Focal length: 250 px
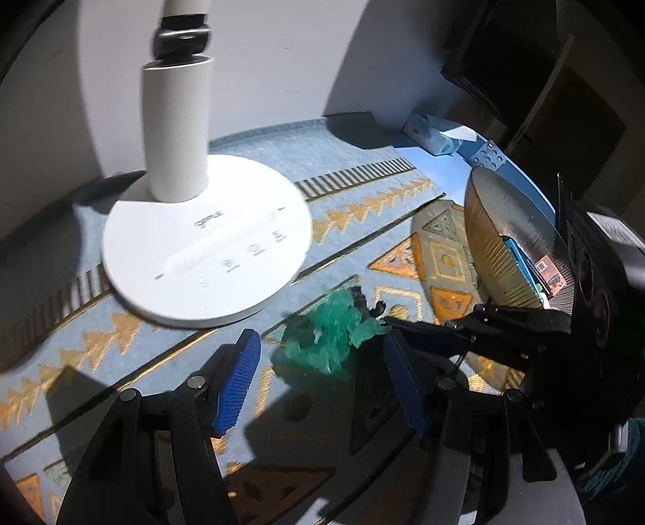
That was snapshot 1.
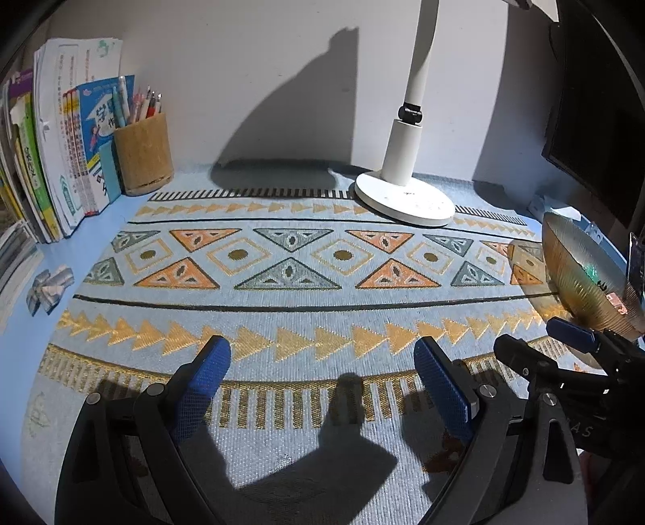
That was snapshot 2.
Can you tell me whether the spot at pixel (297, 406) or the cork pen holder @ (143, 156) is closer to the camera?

the spot at pixel (297, 406)

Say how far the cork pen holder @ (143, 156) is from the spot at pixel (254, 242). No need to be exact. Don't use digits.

twenty-six centimetres

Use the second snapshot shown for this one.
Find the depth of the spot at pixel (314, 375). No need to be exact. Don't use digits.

fifteen centimetres

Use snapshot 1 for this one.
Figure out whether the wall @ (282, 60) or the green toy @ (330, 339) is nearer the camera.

the green toy

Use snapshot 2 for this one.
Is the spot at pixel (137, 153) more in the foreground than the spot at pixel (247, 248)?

no

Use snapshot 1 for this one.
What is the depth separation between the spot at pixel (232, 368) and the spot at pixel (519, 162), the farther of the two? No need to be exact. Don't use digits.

one hundred nineteen centimetres

